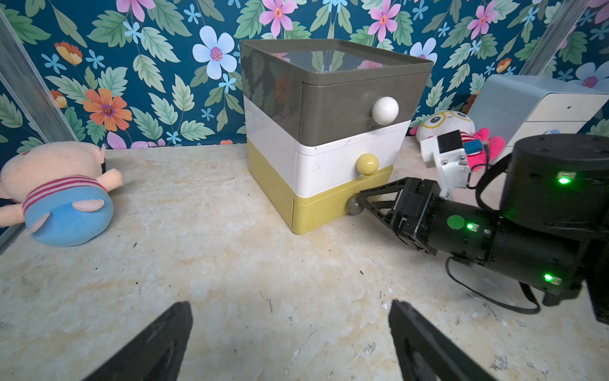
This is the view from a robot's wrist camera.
Gripper needs to face the drawer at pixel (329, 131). What's the shift across and up/down? A rough figure will do.
39 mm to the right and 37 mm up
How far past the fingertips, in the pointing direction, is the drawer? A rough figure will do.
175 mm
